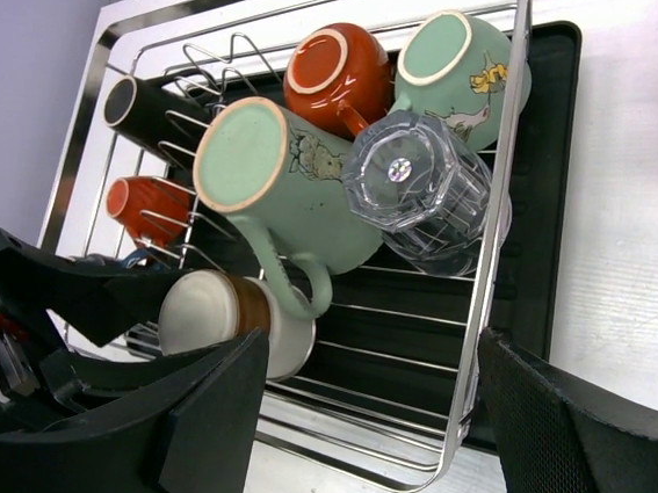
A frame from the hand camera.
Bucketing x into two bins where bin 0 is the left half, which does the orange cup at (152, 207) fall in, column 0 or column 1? Column 0
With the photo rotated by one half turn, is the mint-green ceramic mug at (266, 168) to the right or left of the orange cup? Left
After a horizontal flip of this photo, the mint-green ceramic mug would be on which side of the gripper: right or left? Right
